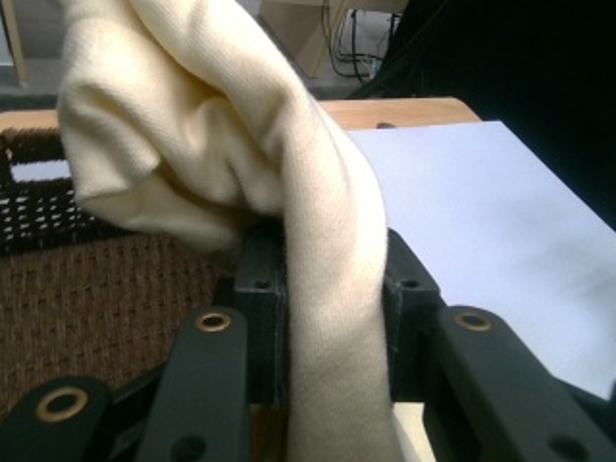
Which is at a greater distance from the camera, pixel [355, 441] or pixel [513, 303]?
pixel [513, 303]
Depth reading at pixel [274, 31]? I need it in cm. No need to be exact.
~210 cm
Report the depth value at pixel [578, 54]. I need it in cm. No need to be exact.
~122 cm
